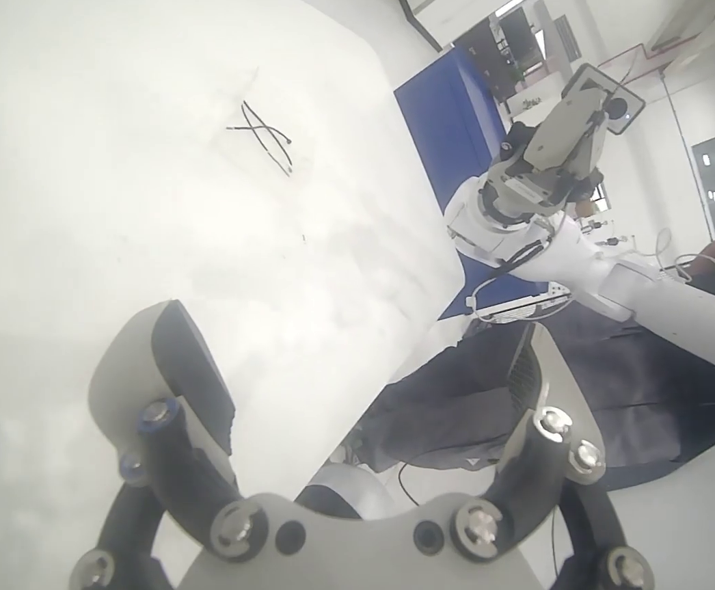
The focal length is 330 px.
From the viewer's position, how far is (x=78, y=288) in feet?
0.666

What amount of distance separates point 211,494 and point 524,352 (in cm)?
9.8

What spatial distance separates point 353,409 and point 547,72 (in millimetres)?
7389

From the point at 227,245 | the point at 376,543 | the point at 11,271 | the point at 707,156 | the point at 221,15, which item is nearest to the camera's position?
the point at 376,543

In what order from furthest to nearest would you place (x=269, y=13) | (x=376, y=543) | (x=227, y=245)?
(x=269, y=13), (x=227, y=245), (x=376, y=543)

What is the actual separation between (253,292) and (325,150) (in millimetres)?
266

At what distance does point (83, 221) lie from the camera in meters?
0.215

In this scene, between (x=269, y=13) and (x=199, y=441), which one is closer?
(x=199, y=441)

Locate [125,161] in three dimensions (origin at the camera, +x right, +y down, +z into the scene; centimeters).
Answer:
(-17.6, -10.2, 24.9)

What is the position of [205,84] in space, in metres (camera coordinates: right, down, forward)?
(-0.153, -0.212, 0.333)

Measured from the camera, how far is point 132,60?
277 mm

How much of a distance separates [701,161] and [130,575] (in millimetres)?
7776

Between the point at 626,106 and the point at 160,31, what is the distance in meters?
0.436

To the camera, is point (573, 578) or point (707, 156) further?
point (707, 156)

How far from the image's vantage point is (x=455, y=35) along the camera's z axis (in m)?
4.445

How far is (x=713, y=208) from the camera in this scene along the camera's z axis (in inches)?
190.71

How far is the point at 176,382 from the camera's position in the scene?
8.3cm

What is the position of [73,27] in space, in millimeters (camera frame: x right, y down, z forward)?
(-220, -208, 242)

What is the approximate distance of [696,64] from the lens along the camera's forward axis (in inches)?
184.04

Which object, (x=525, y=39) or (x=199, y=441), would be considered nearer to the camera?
(x=199, y=441)

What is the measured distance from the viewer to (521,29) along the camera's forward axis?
5043 millimetres

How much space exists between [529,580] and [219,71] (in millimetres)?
453

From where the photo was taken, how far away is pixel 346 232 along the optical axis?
454 mm
